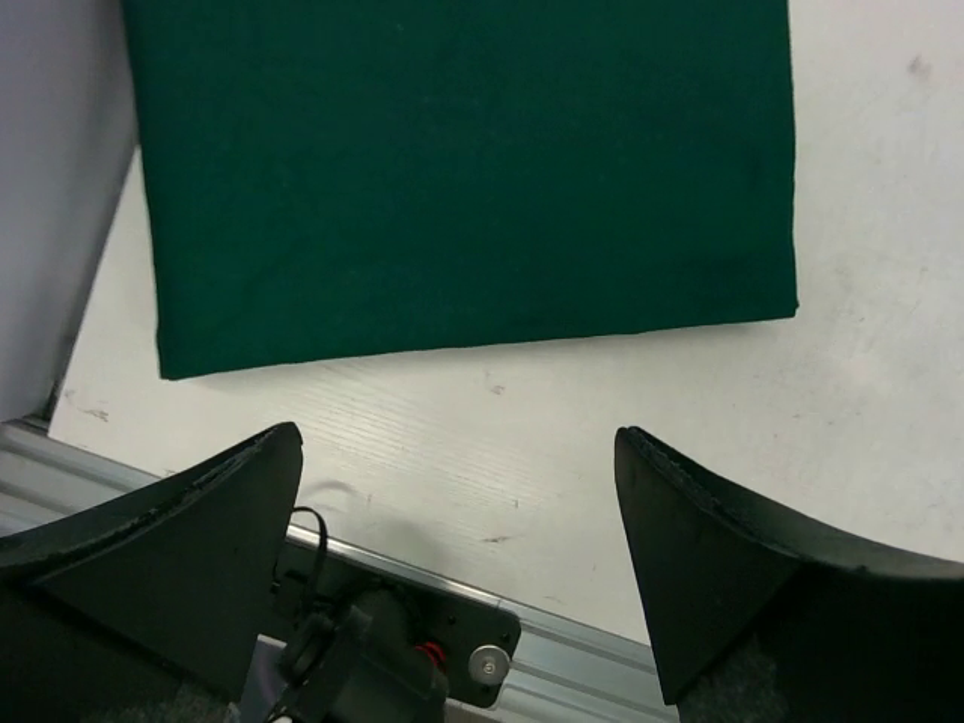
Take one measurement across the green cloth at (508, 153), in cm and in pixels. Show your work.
Actual span ≈ 36.0 cm
Edge pixels: (147, 189), (793, 126)
Span in pixels = sqrt((793 - 147)^2 + (189 - 126)^2) = 649 px
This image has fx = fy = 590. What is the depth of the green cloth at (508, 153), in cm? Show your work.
Distance from the camera = focal length * actual span / span in pixels = 590 * 36.0 / 649 = 32.7 cm
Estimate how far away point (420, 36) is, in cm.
33.2
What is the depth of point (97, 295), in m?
0.400
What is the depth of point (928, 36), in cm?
38.2
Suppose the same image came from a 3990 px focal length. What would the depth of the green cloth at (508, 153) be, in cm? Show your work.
Distance from the camera = focal length * actual span / span in pixels = 3990 * 36.0 / 649 = 221.3 cm
